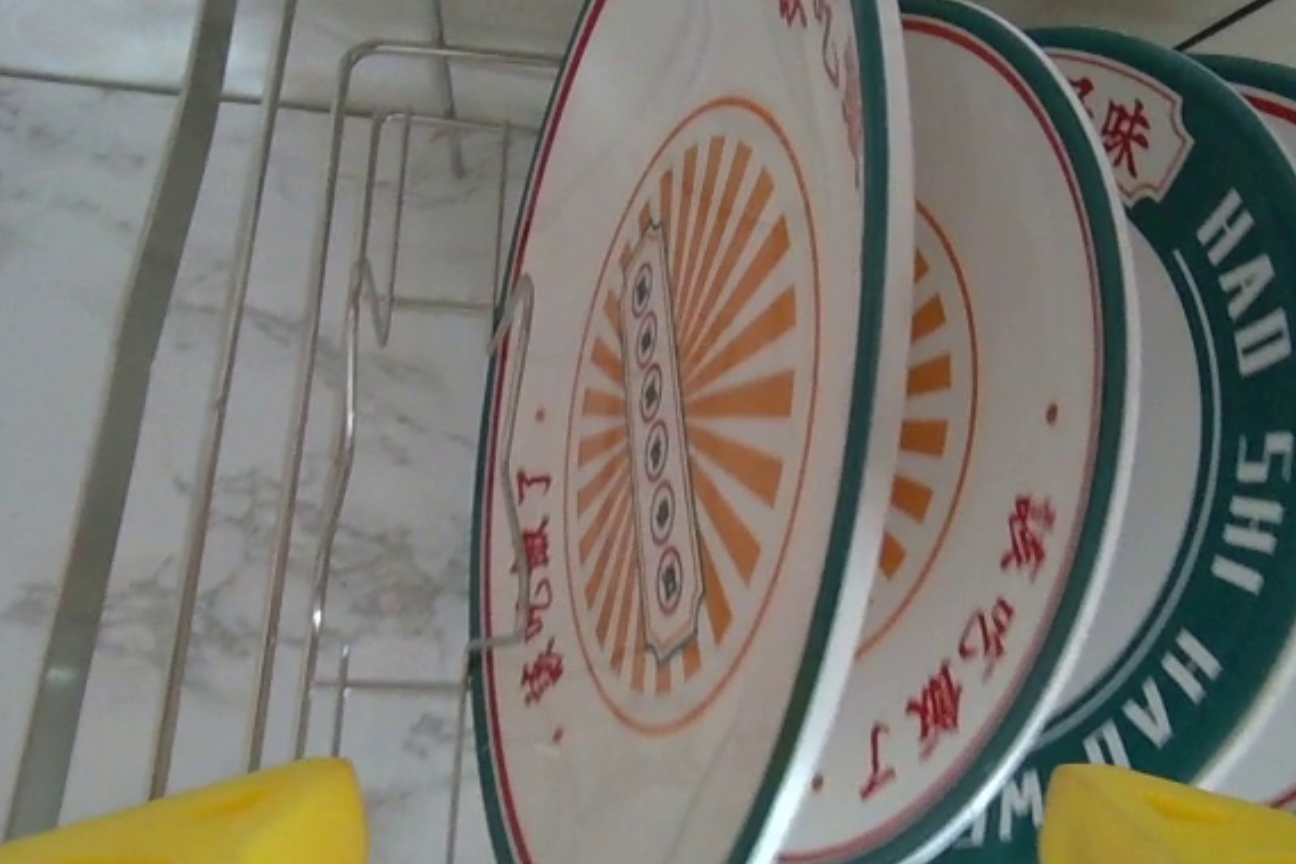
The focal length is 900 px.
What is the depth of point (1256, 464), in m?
0.138
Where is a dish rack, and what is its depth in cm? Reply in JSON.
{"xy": [312, 683], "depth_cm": 25.6}
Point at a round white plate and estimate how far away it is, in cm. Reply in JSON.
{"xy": [1003, 521], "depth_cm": 13.4}
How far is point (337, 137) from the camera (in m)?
0.260
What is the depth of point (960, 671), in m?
0.136
